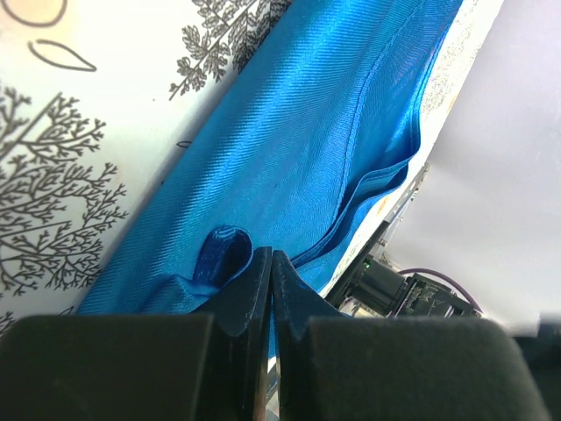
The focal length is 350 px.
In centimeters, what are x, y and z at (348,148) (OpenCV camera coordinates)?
(3.8, -3.3, 17.6)

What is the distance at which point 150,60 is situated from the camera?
0.062 metres

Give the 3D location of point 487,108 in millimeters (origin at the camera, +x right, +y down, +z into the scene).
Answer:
(333, -164, 528)

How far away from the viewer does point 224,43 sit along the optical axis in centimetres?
7.5

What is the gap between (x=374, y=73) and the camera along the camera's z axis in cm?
15.6

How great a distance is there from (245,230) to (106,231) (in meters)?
0.059

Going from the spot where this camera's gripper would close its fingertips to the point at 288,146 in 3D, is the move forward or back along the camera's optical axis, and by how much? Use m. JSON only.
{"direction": "back", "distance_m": 0.028}

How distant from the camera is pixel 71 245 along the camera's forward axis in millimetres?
67

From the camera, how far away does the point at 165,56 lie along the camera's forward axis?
0.210 ft

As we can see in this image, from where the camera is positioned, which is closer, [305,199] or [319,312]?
[319,312]

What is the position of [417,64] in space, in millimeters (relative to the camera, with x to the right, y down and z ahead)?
(86, -89, 204)

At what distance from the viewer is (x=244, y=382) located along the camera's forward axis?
0.188 ft

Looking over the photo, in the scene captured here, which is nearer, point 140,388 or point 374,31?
point 140,388

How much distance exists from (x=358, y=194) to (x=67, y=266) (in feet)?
0.603

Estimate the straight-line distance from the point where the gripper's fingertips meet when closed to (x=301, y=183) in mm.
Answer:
34

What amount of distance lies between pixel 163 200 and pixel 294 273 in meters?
0.050

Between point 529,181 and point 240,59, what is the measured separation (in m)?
0.633

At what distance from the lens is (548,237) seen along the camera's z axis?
581 millimetres

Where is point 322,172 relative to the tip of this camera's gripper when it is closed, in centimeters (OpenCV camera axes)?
(2.4, -3.8, 1.5)

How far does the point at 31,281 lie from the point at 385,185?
0.724ft

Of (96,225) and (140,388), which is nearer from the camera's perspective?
(140,388)

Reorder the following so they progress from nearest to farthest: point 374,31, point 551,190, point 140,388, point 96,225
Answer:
point 140,388, point 96,225, point 374,31, point 551,190

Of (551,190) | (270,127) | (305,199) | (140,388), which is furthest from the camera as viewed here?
(551,190)

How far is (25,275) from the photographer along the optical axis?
0.204ft

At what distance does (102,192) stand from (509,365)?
0.068m

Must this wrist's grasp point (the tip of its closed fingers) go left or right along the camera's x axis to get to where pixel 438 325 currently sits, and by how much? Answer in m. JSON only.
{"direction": "right", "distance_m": 0.017}

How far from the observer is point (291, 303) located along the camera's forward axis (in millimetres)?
85
